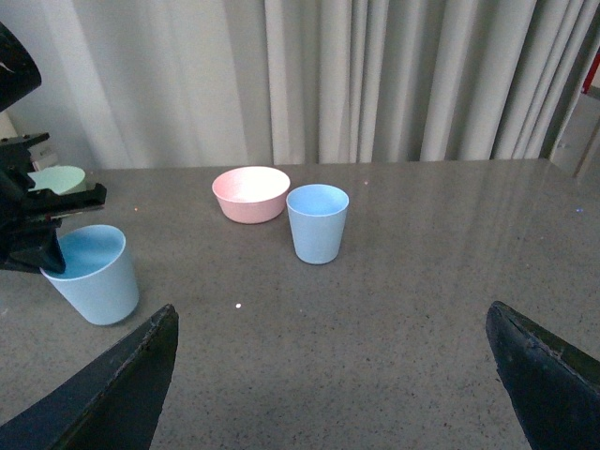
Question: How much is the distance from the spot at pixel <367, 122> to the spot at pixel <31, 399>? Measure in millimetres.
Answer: 628mm

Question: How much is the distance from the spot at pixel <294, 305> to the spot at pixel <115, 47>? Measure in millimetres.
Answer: 535mm

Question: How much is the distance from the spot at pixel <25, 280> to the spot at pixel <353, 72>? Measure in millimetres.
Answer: 576mm

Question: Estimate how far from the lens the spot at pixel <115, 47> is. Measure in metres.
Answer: 0.622m

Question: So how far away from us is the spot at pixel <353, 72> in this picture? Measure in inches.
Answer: 25.2in

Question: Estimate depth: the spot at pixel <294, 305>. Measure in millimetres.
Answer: 423mm

